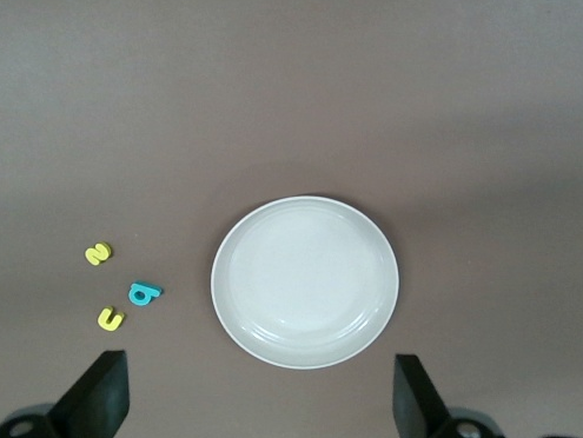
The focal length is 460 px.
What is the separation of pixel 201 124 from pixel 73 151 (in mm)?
136

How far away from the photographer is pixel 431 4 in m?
0.43

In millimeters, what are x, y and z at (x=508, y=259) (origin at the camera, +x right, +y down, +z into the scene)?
(240, 45, 502)

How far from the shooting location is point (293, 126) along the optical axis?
46.0 centimetres

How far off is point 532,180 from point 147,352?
1.535 feet

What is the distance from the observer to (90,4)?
425 mm

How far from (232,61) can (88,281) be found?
28.7 centimetres

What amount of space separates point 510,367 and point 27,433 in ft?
1.82

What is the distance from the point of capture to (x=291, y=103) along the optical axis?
453 millimetres

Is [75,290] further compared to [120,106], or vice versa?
[75,290]

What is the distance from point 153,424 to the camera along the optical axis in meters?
0.56

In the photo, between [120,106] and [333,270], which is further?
[333,270]

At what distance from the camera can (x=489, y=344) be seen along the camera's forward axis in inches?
20.98

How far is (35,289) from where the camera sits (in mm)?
509

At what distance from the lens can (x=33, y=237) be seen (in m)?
0.49

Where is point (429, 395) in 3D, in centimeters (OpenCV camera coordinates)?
(3.7, 4.7, 12.2)

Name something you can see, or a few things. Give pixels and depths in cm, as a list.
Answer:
- beige plate [305,281]: 50.6 cm

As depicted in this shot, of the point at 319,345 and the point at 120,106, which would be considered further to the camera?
the point at 319,345
